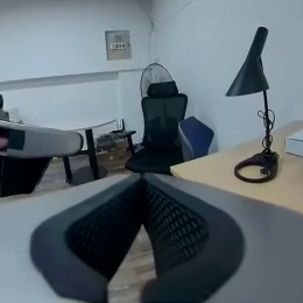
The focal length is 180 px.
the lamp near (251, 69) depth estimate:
48.7 cm
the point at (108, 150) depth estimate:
283.9 cm
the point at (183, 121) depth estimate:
126.7 cm
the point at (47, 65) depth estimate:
235.1 cm
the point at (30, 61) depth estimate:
223.9 cm
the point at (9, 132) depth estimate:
14.1 cm
